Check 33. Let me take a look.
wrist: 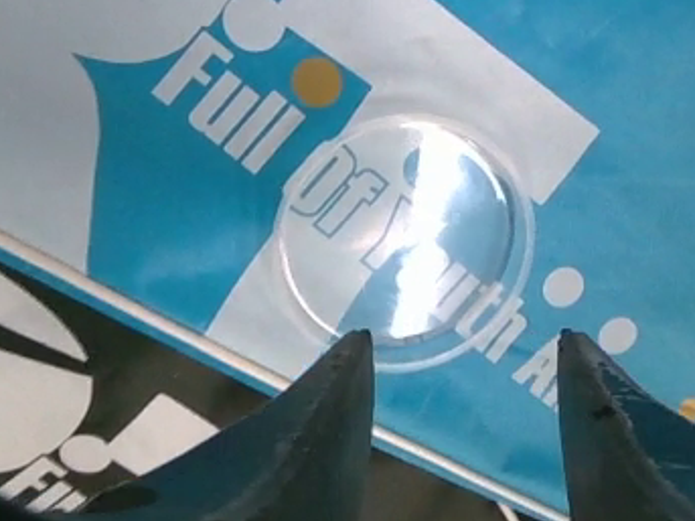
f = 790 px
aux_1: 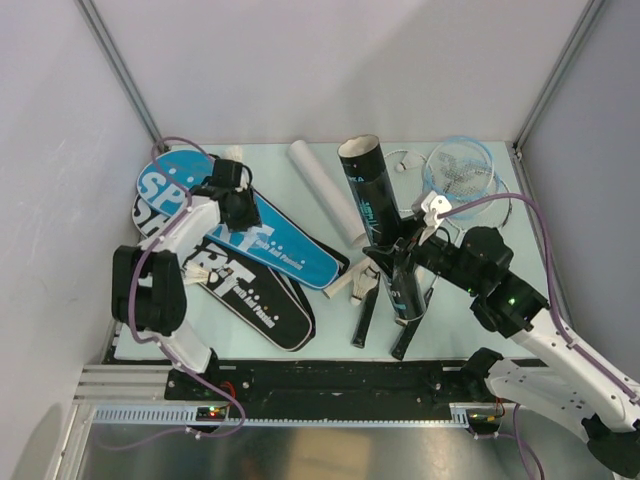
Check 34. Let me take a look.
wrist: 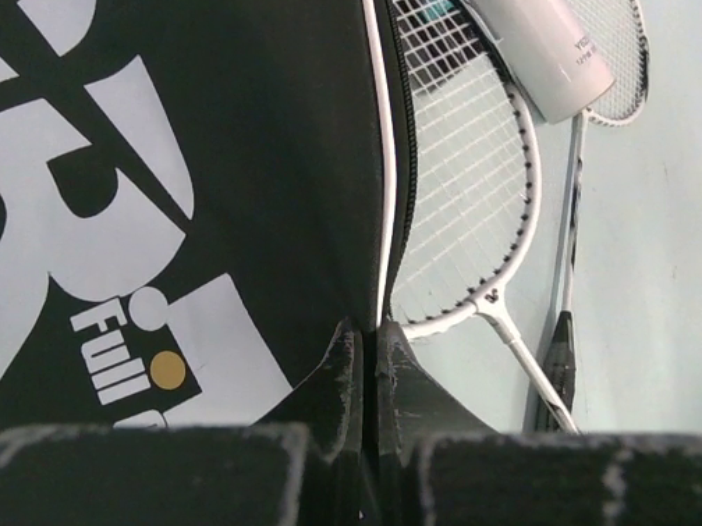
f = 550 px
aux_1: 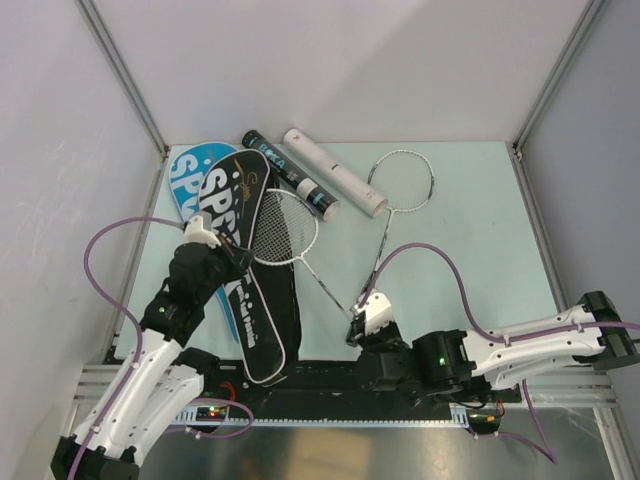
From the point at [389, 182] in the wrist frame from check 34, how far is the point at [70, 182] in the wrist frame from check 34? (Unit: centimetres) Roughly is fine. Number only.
18

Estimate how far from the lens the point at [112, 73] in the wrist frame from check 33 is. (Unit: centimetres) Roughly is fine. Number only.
19

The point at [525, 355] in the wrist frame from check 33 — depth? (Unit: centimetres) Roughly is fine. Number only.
22

